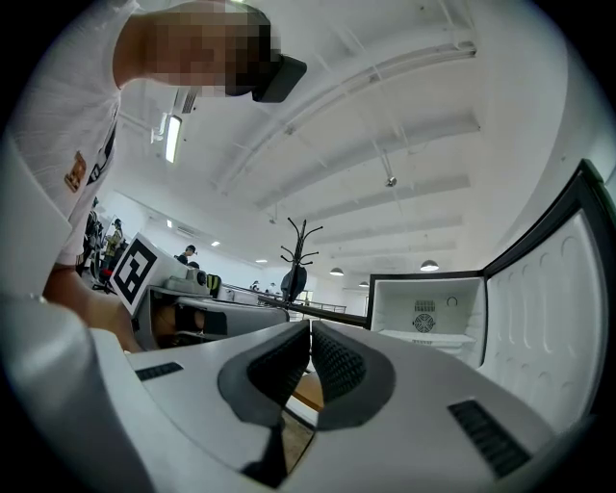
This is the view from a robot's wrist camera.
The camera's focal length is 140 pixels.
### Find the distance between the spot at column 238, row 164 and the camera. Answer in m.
3.47 m.

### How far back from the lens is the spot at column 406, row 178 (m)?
3.18 m.

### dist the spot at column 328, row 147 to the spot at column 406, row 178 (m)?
2.15 m.

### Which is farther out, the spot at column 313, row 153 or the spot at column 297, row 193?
The spot at column 297, row 193.

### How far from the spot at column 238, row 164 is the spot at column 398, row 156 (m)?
4.10 m.

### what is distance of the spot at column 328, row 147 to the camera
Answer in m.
3.01 m.

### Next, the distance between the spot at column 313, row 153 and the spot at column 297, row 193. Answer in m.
1.44 m.

